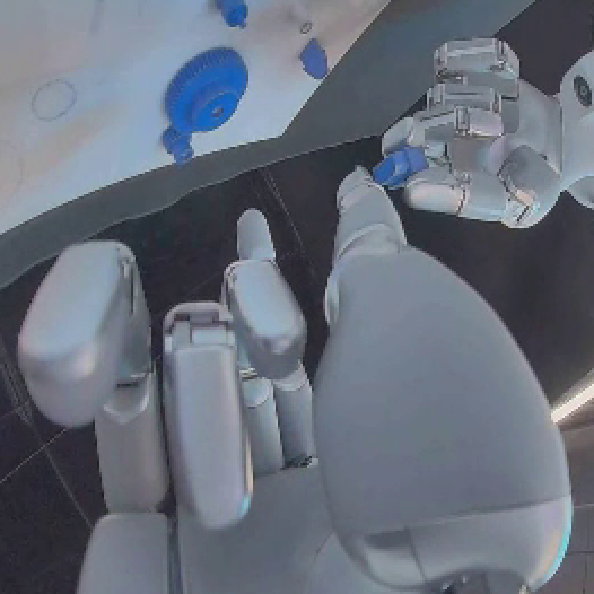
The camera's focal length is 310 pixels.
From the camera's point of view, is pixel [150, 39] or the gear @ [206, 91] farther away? gear @ [206, 91]
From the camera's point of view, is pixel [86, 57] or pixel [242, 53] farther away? pixel [242, 53]
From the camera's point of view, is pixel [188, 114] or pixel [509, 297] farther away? pixel [509, 297]
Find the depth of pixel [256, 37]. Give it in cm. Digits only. 17.8
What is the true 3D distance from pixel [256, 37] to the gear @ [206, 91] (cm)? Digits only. 4.7
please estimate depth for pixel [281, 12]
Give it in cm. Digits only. 16.8
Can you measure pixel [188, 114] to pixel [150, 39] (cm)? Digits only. 5.6
